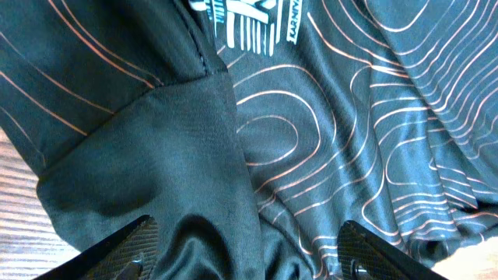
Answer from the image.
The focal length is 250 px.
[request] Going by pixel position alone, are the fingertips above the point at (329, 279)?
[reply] yes
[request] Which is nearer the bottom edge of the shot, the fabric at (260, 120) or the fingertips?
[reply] the fingertips
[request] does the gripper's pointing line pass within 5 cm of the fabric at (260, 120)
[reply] yes
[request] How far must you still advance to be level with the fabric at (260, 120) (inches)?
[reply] 1.7
